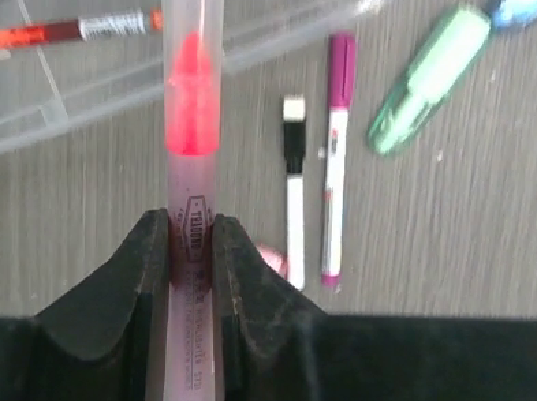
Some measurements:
<question>Measuring horizontal pixel position from the image's left edge, is the magenta-capped marker at 343,47 farther from that edge than the green marker at 455,42?</question>
<answer>No</answer>
<question>To stop the green marker at 455,42 from being pushed sideways into the magenta-capped marker at 343,47, which side of the green marker at 455,42 should a stopper go on, left or right, as the camera sees it?</question>
<answer>Left</answer>
